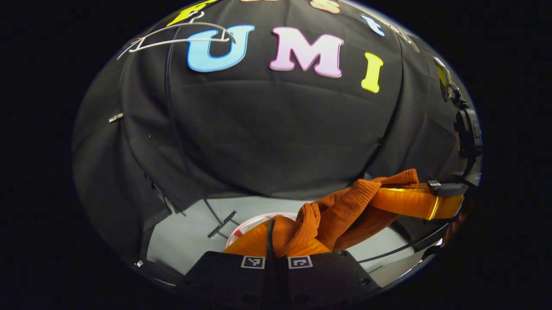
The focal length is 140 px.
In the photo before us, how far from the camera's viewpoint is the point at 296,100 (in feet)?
1.781

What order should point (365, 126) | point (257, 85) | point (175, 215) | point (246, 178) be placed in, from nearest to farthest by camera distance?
point (257, 85) → point (365, 126) → point (246, 178) → point (175, 215)

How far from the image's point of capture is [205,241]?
0.844 meters

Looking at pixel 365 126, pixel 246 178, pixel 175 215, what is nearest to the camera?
pixel 365 126

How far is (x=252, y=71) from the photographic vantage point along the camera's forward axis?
46.0 centimetres

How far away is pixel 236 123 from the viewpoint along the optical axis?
595mm

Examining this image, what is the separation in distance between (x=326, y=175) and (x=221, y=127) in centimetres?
70.9

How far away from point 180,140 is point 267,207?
86.4cm

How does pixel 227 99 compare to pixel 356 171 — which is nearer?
pixel 227 99

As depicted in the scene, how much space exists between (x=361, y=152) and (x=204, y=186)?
1.106m

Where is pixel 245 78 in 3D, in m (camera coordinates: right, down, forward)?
(-0.126, -0.373, 0.474)

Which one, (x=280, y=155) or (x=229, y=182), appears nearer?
(x=280, y=155)

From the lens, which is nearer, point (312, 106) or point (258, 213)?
point (312, 106)

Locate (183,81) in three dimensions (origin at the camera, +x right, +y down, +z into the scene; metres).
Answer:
(-0.421, -0.392, 0.423)

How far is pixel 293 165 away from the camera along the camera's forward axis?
788mm

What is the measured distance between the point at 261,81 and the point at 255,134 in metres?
0.280

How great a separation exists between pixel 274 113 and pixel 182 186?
2.951 ft

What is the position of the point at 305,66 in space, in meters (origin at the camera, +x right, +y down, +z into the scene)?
(0.122, -0.429, 0.446)

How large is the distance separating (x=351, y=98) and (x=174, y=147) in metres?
1.007

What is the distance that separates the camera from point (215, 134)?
617 millimetres

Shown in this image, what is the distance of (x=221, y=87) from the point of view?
1.581 feet

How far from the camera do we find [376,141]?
74.0 centimetres

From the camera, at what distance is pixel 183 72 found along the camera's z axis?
390 mm
